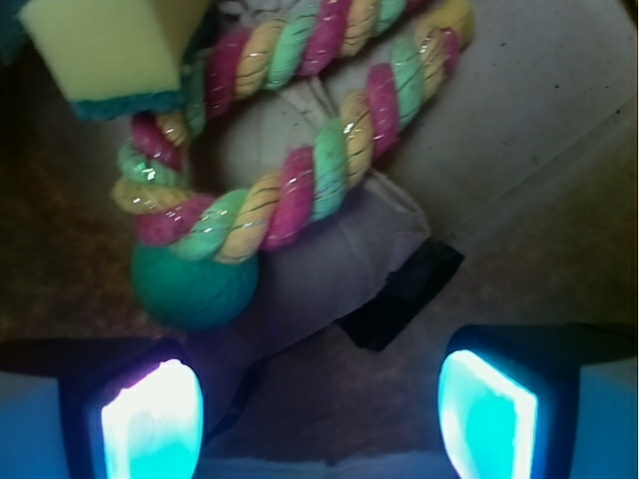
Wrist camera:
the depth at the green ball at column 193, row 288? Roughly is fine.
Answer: 93 millimeters from the camera.
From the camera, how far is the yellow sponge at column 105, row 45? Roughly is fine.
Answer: Maybe 60 millimeters.
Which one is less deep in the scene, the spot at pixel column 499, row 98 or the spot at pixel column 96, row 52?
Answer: The nearer one is the spot at pixel column 96, row 52.
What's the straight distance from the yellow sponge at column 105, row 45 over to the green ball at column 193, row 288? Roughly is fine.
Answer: Around 62 millimeters, point to point.
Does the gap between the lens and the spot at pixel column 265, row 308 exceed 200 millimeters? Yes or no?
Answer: No.
